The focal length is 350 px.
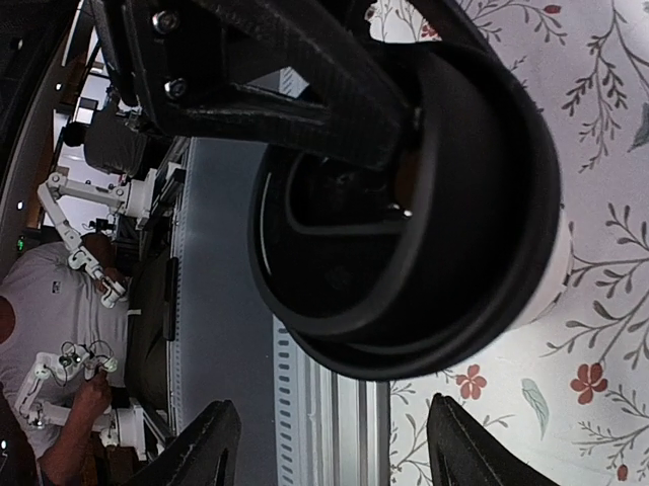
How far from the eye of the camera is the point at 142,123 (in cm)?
262.9

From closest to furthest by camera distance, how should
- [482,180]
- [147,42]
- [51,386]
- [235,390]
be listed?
[482,180]
[147,42]
[235,390]
[51,386]

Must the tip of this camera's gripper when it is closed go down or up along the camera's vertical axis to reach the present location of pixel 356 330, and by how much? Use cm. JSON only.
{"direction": "up", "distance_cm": 3.6}

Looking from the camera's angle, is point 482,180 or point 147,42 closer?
point 482,180

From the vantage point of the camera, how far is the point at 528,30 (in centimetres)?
15.3

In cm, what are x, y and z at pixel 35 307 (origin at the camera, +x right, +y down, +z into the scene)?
(-84.9, 19.5, 75.2)

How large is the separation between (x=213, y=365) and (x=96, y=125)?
9.390ft

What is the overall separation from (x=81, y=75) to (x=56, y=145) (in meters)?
0.855

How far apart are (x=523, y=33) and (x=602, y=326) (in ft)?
0.544

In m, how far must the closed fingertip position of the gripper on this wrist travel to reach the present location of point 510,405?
0.106

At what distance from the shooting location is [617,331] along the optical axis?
0.355 ft

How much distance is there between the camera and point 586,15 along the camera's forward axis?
124 mm

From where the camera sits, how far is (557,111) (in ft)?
0.464

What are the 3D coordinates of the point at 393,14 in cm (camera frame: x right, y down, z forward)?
(5.8, -19.3, 24.8)

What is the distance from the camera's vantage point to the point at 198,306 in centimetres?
49.2

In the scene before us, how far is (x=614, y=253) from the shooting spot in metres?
0.115

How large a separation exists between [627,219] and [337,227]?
135 millimetres

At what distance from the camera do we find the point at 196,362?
1.568 feet

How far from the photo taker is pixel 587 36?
125 millimetres

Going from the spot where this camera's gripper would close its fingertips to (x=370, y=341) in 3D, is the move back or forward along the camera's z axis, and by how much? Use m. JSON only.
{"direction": "back", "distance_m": 0.029}

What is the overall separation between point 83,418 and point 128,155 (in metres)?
2.372

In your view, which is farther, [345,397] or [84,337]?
[84,337]

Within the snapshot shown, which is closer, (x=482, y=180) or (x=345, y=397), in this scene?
(x=482, y=180)

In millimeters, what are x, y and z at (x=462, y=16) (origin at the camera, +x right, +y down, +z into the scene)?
(38, -62, 77)

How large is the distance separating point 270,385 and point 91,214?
3.575 m

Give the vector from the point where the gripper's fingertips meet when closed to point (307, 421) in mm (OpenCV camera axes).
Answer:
(-16, 96, 163)

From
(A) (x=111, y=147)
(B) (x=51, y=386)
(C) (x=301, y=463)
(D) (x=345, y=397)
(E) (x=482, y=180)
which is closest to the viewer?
(E) (x=482, y=180)
